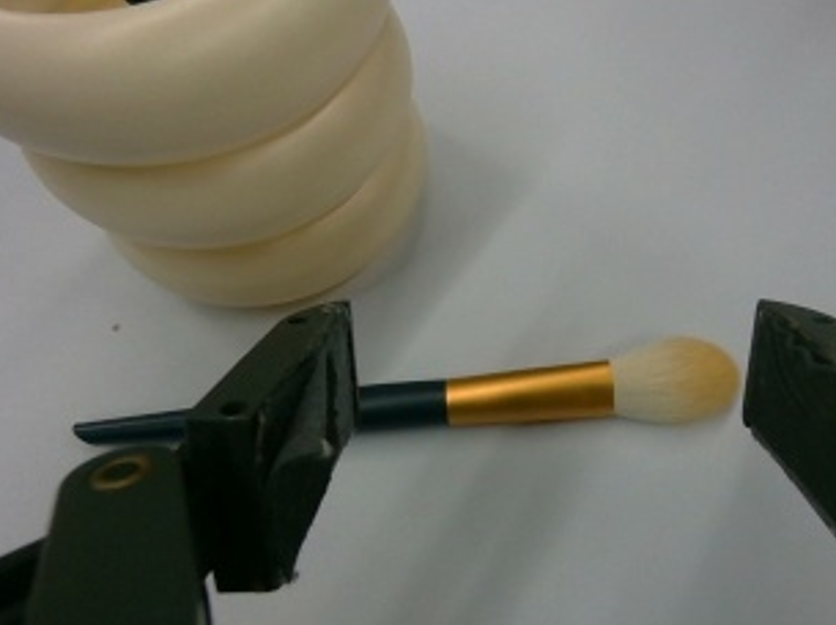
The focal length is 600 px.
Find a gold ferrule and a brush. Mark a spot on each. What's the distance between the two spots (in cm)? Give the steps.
Gold ferrule: pixel (552, 393), depth: about 16.0 cm
Brush: pixel (667, 385), depth: about 15.4 cm
Difference across the image: about 3.0 cm
Depth difference = 16.0 - 15.4 = 0.6 cm
Straight-line distance = sqrt(difference across the image^2 + depth difference^2) = sqrt(3.0^2 + 0.6^2) = 3.1 cm
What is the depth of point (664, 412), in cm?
15.7
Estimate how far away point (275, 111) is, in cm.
12.2
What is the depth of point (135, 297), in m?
0.187
